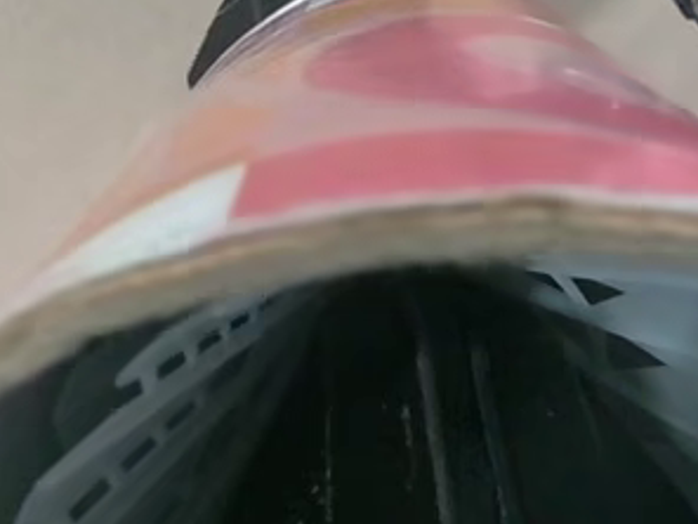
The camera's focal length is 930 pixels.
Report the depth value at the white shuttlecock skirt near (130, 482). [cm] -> Roughly 6.4 cm
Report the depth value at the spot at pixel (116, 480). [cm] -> Roughly 6.4 cm
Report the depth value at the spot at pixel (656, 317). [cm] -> Roughly 6.6 cm
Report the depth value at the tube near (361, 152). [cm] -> Roughly 5.2 cm
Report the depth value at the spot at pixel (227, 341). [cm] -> Roughly 7.1 cm
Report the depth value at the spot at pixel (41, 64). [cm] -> Roughly 17.2 cm
